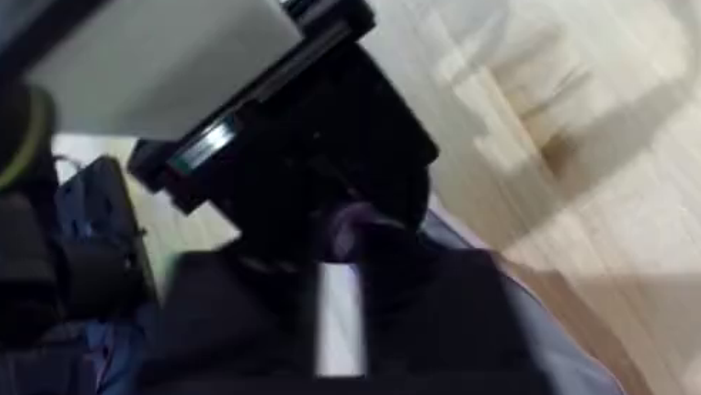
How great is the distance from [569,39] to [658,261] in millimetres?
131

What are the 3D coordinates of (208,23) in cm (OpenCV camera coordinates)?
(-3.1, -3.8, 11.2)

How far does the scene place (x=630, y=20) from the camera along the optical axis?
291 mm

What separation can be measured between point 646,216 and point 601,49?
0.10 metres

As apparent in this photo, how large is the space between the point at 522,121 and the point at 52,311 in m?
0.30

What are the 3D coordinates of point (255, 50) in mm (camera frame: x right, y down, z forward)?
(-27, -41, 145)

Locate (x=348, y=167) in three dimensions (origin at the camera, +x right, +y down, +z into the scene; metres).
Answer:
(-0.001, -0.012, 0.211)

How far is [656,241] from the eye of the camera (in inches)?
10.67

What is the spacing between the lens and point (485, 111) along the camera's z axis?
1.035ft

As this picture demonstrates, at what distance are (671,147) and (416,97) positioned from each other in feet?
0.47

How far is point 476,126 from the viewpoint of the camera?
0.32 meters

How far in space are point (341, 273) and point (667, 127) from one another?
0.658ft

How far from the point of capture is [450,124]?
32.3cm

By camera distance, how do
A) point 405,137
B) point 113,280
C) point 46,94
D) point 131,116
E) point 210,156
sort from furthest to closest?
point 113,280 → point 405,137 → point 210,156 → point 131,116 → point 46,94

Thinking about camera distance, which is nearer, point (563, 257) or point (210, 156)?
point (210, 156)

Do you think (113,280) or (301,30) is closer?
(301,30)

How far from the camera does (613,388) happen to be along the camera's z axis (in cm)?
26.0

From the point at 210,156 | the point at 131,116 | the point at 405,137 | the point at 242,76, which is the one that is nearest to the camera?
the point at 131,116

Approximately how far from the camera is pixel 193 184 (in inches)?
7.21

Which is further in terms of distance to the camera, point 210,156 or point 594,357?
point 594,357

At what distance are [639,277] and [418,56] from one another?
18.0 centimetres

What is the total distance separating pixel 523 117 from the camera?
30.6cm

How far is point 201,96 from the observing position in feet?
0.48
